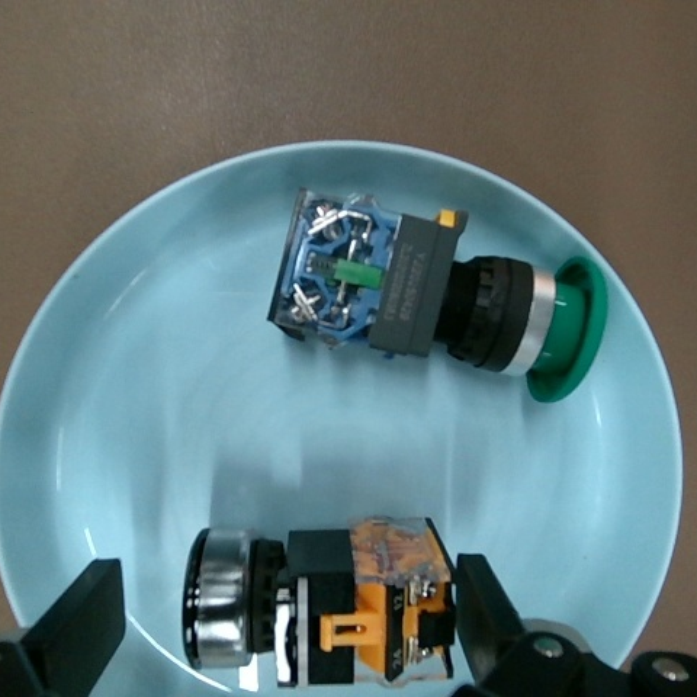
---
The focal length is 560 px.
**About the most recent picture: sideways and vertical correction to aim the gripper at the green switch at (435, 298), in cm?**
3.6 centimetres right and 7.8 centimetres up, roughly.

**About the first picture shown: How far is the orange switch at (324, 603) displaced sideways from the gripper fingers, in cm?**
0.9 centimetres right to line up with the orange switch at (324, 603).

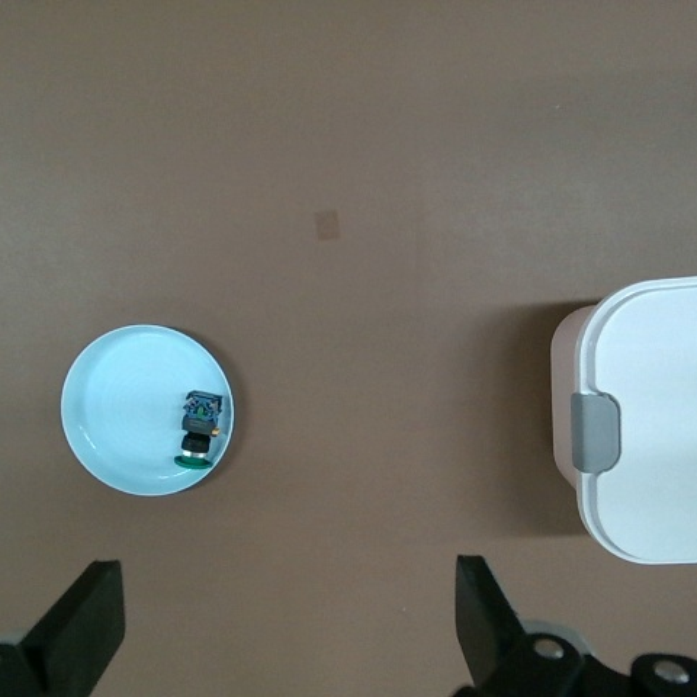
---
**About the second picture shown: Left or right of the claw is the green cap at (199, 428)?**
Left, judging by the image.

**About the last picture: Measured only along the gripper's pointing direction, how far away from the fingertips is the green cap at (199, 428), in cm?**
The green cap at (199, 428): 41.6 centimetres.

